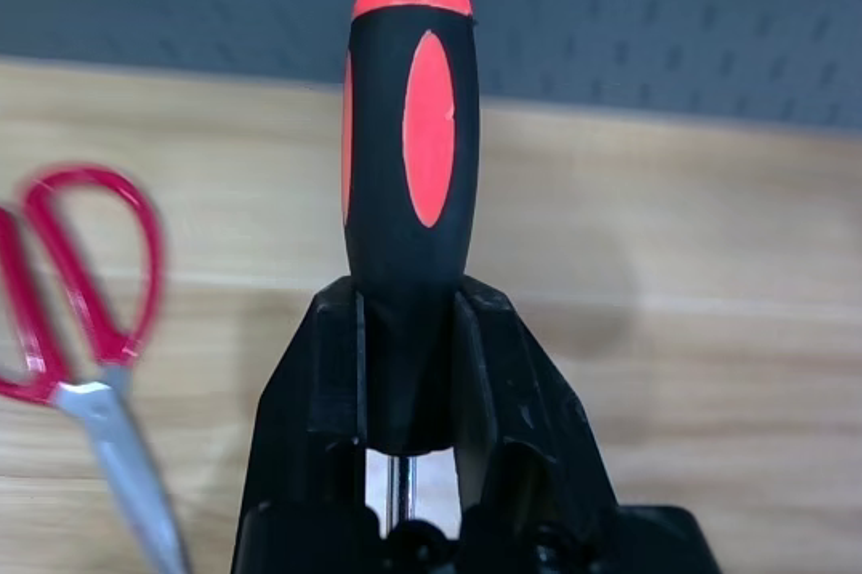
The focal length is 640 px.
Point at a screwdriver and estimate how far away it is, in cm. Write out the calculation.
Position in the image: (412, 149)
Edge pixels: (346, 244), (466, 247)
Apparent span = sqrt((466 - 346)**2 + (247 - 244)**2) = 120 px
Real span ~ 2.2 cm
Depth = focal length * real span / apparent span = 640 * 2.2 / 120 = 11.7 cm
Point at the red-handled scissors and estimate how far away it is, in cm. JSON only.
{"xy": [93, 310], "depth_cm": 23.3}
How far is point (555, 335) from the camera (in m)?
0.254
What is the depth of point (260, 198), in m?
0.262
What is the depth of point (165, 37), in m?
0.256
